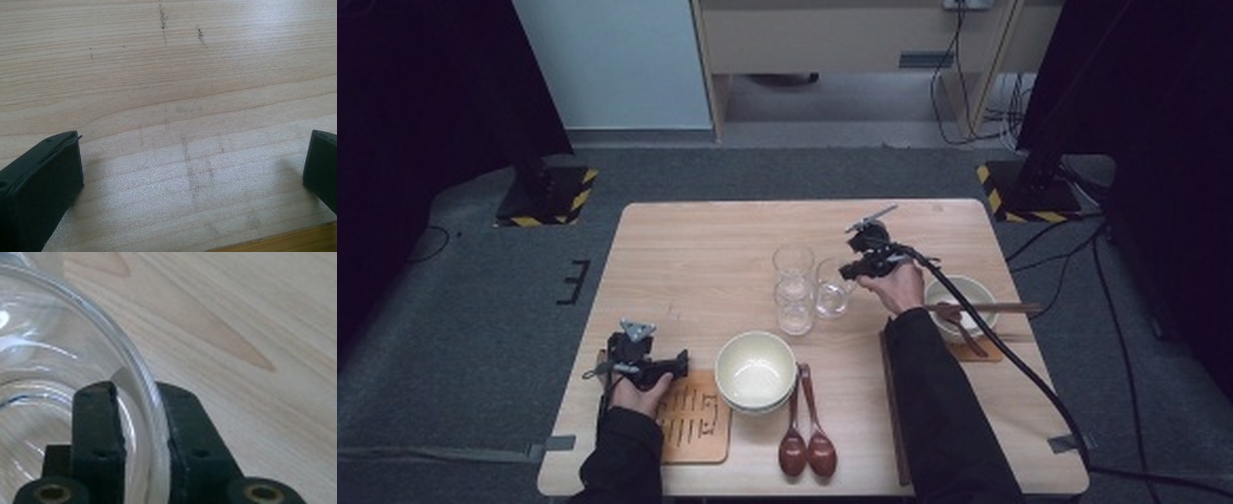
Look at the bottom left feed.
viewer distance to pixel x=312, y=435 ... 0.182 m
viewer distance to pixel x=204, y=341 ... 0.192 m
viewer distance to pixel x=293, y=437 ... 0.181 m
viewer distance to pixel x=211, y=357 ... 0.190 m
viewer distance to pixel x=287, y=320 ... 0.198 m
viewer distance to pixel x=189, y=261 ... 0.205 m
